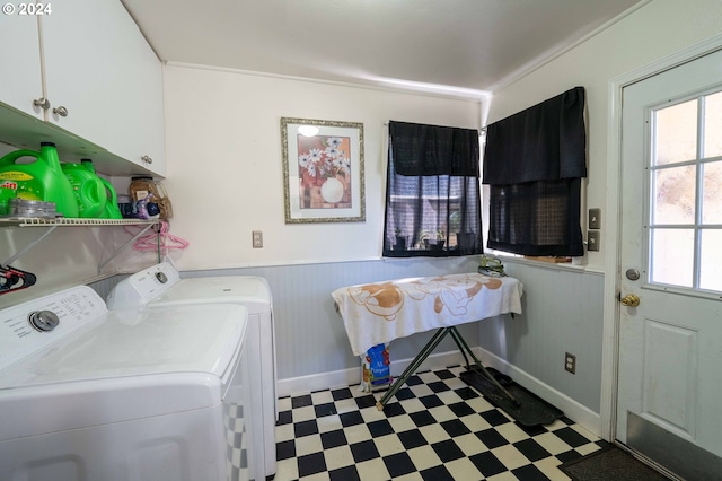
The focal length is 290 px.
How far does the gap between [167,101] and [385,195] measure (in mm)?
1666

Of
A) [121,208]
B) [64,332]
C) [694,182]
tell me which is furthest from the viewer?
[121,208]

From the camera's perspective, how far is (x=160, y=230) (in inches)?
76.9

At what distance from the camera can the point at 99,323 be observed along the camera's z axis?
3.71ft

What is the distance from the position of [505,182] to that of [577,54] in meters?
0.87

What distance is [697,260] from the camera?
1.36 metres

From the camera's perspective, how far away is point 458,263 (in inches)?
104

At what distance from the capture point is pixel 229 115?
2.07 m

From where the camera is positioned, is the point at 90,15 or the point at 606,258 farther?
the point at 606,258

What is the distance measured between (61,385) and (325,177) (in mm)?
1828

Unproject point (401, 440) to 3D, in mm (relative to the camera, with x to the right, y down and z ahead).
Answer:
(239, 1196, 1745)

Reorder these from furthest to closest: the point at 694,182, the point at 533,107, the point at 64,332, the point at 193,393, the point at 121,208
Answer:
the point at 533,107 > the point at 121,208 > the point at 694,182 > the point at 64,332 > the point at 193,393

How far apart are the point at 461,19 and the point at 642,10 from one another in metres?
0.90

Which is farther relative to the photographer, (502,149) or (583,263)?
(502,149)

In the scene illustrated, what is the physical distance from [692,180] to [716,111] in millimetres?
298

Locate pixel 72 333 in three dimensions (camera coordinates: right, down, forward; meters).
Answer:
(-1.02, 0.33, 1.03)

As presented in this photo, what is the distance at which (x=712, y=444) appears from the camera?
4.33 ft

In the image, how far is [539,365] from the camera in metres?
2.14

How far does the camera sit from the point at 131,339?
96cm

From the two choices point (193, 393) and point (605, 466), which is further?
point (605, 466)

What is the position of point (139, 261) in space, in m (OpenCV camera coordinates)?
(-1.49, 0.14, 1.97)

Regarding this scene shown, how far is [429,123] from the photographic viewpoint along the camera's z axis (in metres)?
2.51

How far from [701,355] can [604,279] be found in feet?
1.62
